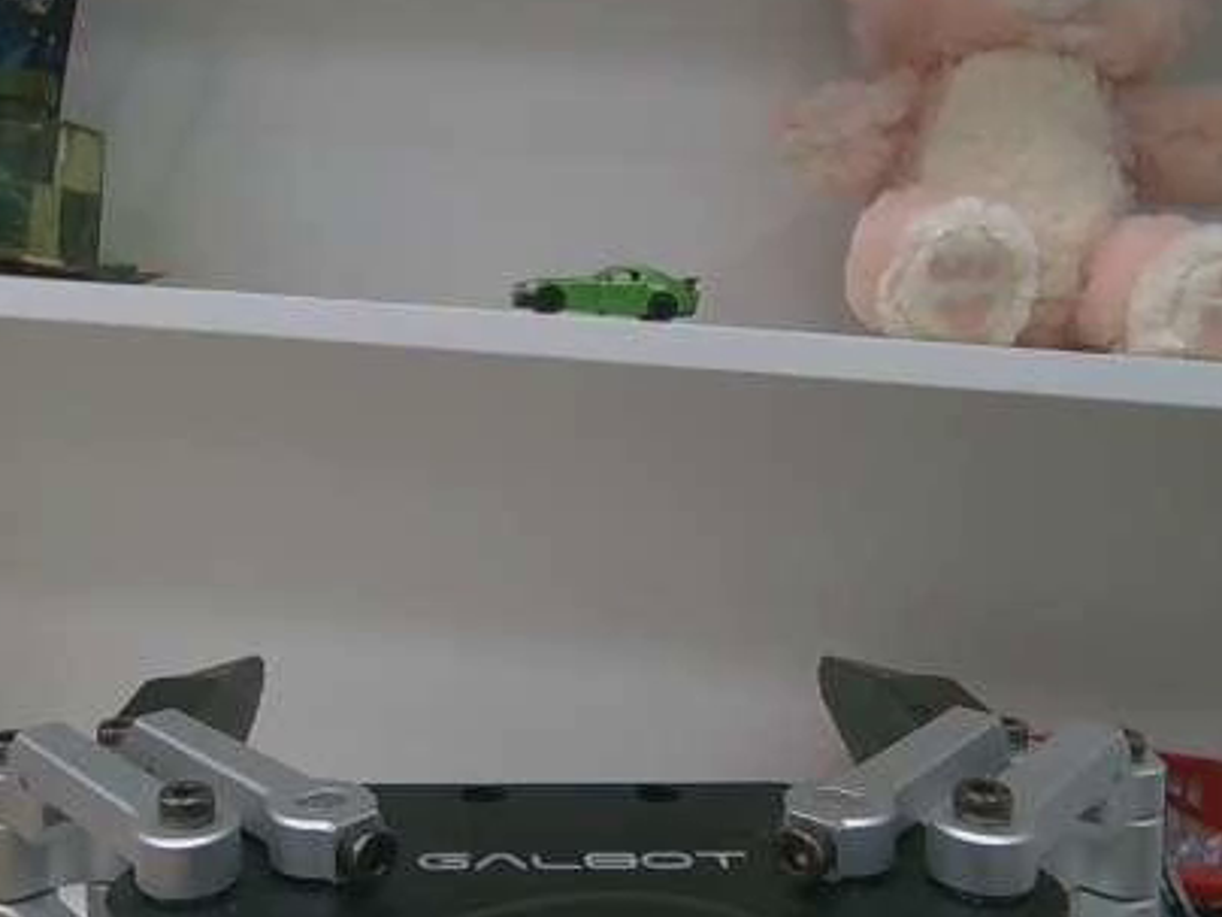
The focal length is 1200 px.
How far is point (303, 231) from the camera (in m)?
0.760
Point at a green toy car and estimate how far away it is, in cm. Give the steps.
Pixel: (606, 292)
Edge pixels: (512, 293), (700, 293)
Size in the image = 700 − 512 = 188 px
Actual size ≈ 8.3 cm
Distance = focal length × actual size ÷ size in the image = 1200 × 8.3 ÷ 188 = 53.0 cm
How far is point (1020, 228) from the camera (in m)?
0.493
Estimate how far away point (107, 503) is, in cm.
78.9
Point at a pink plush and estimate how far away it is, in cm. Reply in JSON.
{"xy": [1039, 119], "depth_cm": 57.1}
